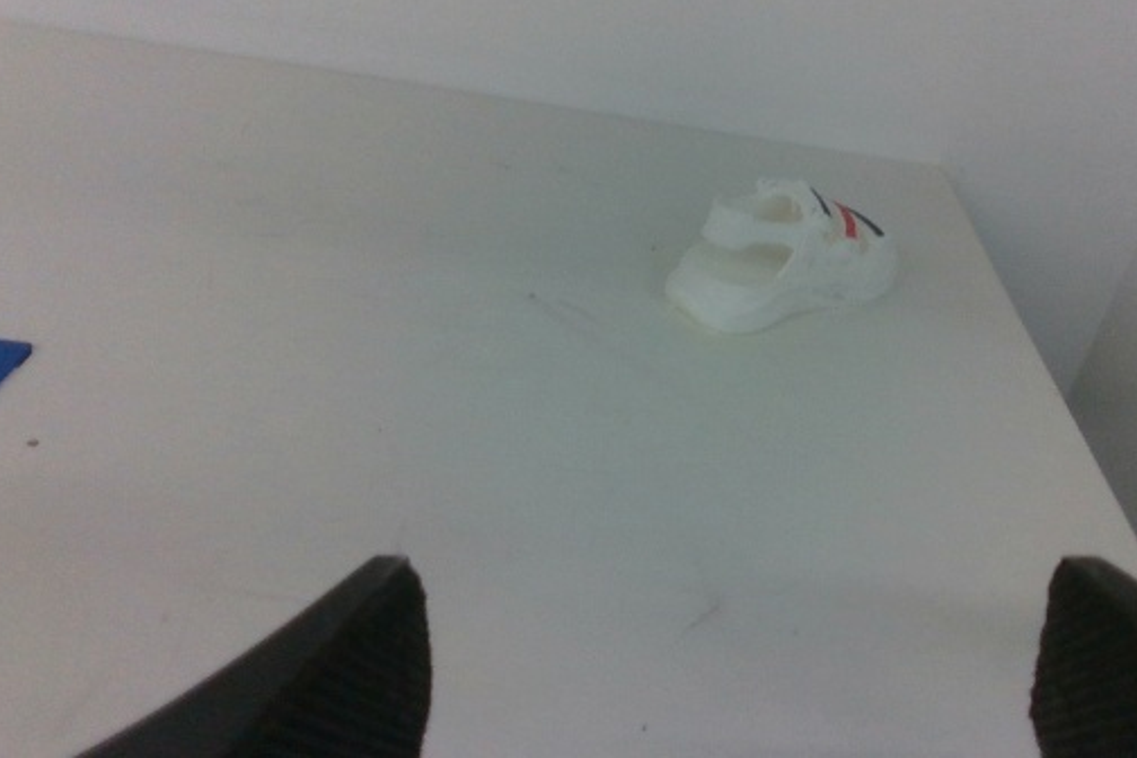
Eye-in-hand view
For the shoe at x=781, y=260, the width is 6.6 centimeters.
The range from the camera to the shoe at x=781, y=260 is 48.0 centimeters.
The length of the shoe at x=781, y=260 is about 11.1 centimeters.
